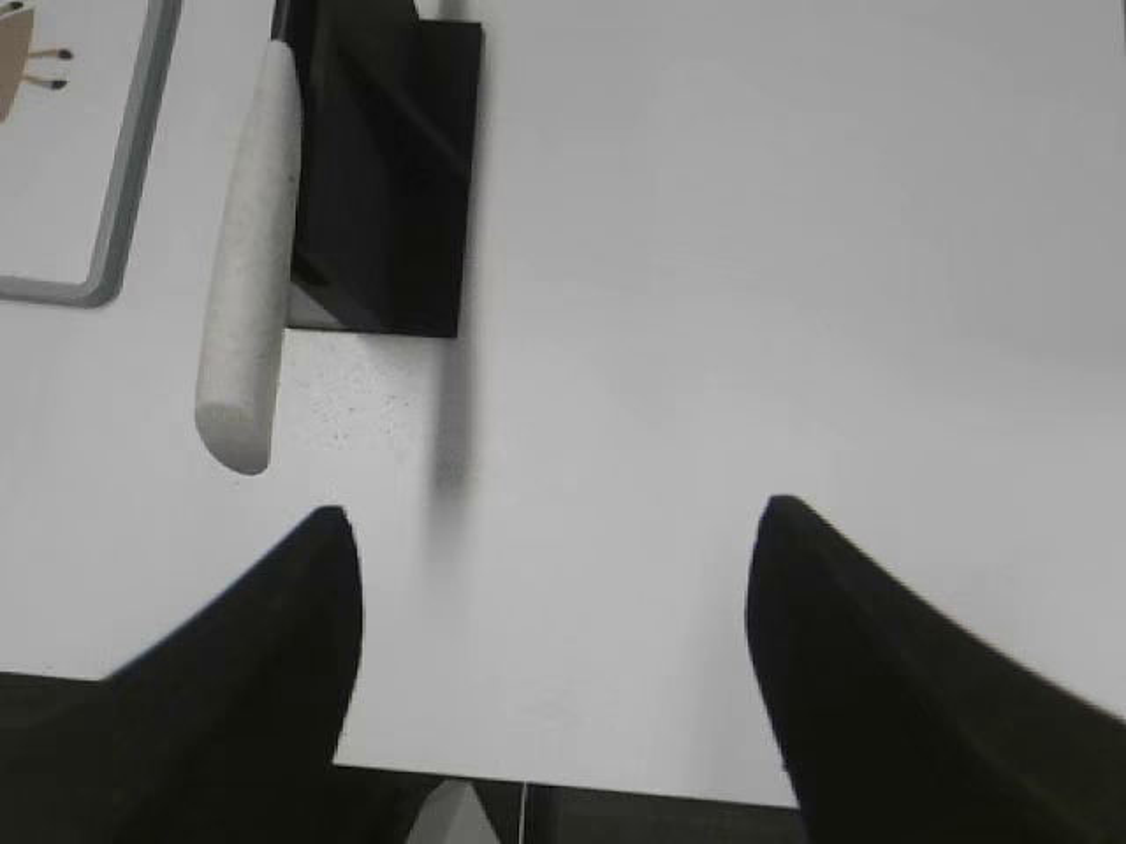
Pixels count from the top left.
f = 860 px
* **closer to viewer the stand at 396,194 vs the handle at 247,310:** handle
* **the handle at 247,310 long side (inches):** 5.2
